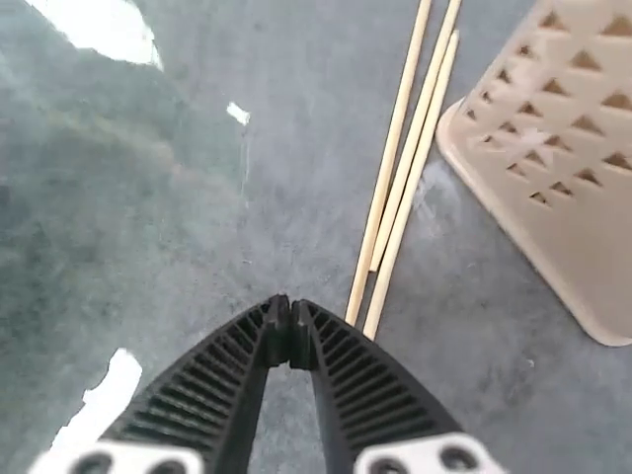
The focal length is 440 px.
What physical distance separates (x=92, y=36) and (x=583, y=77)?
22.3cm

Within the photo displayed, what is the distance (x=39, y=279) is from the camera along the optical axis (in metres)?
0.20

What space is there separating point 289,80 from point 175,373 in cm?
17.4

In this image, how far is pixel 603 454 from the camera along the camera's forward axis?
211mm

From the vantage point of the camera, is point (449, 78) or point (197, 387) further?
point (449, 78)

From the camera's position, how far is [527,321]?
0.718ft

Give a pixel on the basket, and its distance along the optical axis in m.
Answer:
(553, 147), 0.168 m

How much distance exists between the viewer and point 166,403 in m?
0.09

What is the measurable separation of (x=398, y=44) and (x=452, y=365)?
0.549 ft

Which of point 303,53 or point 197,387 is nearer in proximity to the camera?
point 197,387

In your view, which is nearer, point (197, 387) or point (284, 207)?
point (197, 387)

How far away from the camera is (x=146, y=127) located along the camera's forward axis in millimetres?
219

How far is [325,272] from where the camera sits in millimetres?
214

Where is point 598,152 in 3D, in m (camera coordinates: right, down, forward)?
(0.093, -0.029, 0.151)

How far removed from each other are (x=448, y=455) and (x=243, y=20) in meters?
0.23

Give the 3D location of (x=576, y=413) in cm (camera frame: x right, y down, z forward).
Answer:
(12.0, 8.4, 21.3)

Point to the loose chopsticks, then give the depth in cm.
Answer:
[400,188], 22.1 cm

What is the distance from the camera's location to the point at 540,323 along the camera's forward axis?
21.9cm

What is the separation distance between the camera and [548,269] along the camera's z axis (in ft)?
0.72
